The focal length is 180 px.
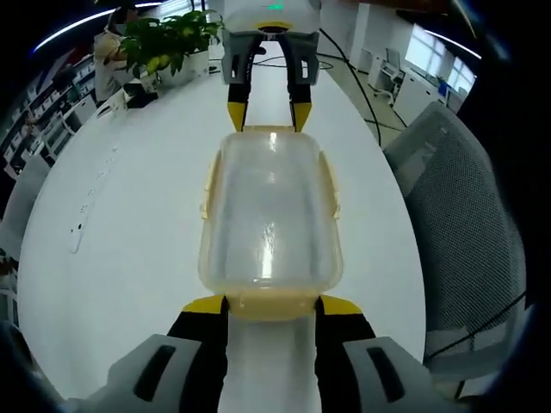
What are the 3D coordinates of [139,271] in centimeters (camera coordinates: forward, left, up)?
(17.6, 17.0, -7.5)

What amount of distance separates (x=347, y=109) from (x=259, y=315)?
0.47 meters

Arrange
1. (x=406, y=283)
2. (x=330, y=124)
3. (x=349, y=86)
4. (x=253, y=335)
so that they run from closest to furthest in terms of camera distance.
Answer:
1. (x=253, y=335)
2. (x=406, y=283)
3. (x=330, y=124)
4. (x=349, y=86)

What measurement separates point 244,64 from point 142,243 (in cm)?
24.6

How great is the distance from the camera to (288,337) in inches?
6.05

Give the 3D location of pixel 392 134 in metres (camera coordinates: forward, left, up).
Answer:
(1.729, -1.450, 0.950)

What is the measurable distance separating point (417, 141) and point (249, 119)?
1.086 feet

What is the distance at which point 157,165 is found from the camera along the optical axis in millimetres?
263

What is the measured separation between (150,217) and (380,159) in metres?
0.40

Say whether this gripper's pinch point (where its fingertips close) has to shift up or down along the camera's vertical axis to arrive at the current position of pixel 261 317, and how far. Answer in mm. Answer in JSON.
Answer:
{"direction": "down", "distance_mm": 22}

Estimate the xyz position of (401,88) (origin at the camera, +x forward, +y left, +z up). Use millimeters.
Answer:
(1651, -1842, 1784)

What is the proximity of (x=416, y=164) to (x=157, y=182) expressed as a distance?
0.46 meters

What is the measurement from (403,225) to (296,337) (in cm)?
21.5

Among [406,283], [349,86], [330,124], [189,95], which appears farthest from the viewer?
[349,86]

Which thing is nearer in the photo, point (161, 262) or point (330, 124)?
point (161, 262)

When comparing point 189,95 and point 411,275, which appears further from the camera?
point 189,95

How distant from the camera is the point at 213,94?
40.0cm

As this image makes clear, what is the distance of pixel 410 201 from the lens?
281mm

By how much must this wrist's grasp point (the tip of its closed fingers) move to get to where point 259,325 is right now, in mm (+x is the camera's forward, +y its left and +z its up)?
(35, 11, -64)

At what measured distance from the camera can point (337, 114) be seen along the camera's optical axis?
1.182 ft

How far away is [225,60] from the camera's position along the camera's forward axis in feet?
0.43

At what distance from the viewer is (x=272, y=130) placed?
0.20 meters

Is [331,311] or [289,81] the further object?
[289,81]

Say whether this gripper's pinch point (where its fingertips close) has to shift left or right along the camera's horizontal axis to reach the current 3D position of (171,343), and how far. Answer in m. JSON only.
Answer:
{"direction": "left", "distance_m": 0.040}

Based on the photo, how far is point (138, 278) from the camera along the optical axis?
0.564ft

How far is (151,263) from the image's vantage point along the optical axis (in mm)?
183

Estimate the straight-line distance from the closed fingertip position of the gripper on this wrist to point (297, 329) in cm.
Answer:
8.3
